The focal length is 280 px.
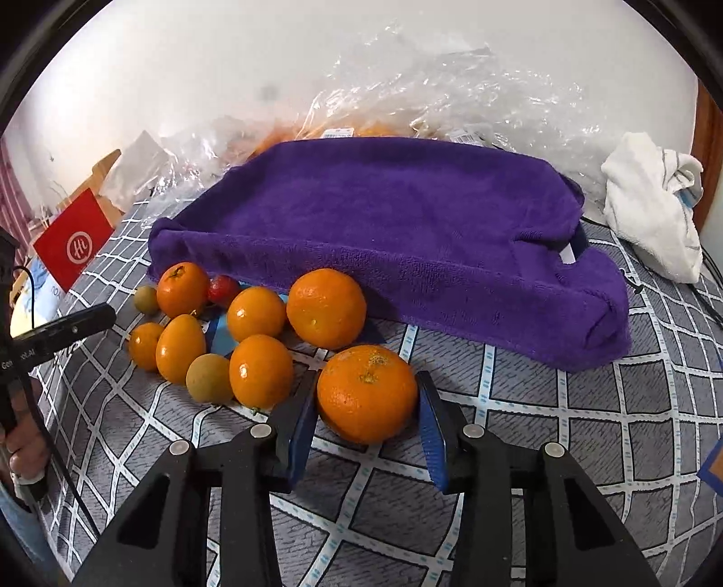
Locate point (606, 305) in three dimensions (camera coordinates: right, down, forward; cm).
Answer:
(11.6, -0.1, 9.8)

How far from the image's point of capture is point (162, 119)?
0.458 meters

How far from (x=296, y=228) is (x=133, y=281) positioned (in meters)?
0.185

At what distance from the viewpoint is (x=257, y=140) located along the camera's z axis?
1.112ft

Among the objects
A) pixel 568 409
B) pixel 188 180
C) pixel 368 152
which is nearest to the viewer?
pixel 568 409

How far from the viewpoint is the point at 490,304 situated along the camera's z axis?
123 mm

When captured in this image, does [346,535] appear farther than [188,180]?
No

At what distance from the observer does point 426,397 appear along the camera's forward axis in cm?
9.6

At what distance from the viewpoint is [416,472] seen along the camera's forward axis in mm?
98

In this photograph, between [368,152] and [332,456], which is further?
[368,152]

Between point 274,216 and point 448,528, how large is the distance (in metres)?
0.259

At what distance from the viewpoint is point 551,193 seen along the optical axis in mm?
189

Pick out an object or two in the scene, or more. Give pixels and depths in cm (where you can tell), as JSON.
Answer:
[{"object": "white cloth", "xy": [651, 203]}, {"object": "purple towel", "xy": [384, 216], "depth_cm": 21.4}, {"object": "red card", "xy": [75, 246]}, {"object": "grey checked cloth", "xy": [564, 428], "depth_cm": 9.6}]

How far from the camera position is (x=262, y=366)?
0.114m

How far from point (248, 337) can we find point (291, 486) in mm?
79

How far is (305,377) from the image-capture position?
4.29 inches

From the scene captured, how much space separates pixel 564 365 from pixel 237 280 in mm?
207

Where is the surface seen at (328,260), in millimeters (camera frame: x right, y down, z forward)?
(-20, -24, 142)
